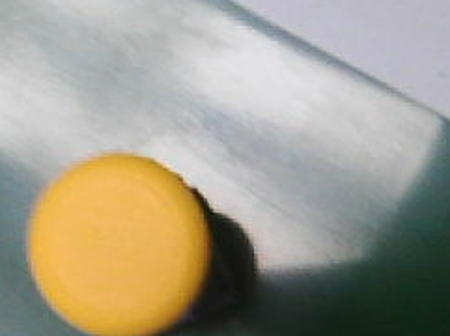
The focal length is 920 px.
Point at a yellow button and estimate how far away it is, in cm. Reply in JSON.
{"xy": [116, 230], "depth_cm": 16.6}
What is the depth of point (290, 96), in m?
0.26
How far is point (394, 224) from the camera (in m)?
0.25
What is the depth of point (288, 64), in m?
0.26
